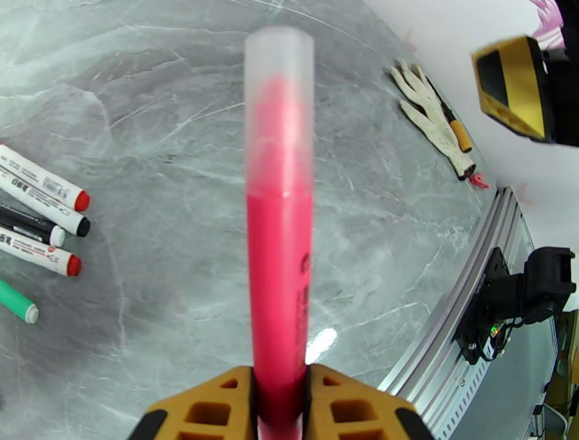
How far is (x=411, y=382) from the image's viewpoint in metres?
0.269

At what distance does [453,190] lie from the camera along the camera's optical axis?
0.384 metres

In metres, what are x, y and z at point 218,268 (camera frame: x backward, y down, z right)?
(-0.221, 0.030, -0.048)

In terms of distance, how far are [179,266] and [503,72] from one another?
231mm

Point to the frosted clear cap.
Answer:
(279,108)

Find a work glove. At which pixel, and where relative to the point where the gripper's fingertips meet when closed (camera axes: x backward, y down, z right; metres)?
(434,123), offset (-0.303, -0.206, 0.226)

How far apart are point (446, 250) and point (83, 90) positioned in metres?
0.438

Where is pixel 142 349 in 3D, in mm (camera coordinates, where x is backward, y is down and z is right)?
(-182, 84, -98)

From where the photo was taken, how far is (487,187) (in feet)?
1.422

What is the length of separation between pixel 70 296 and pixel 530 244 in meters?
0.793

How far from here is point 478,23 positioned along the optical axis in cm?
37.4

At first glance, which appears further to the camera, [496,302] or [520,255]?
[520,255]

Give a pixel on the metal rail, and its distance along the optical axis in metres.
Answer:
[449, 318], 0.315 metres

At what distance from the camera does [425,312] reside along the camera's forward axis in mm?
300

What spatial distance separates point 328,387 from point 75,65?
0.320 m

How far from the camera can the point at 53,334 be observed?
15.4 centimetres

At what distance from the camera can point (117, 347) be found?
175 mm

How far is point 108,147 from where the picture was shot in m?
0.205

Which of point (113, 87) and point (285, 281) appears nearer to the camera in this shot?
point (285, 281)

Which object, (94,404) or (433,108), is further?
(433,108)

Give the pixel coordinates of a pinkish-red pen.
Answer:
[277,274]
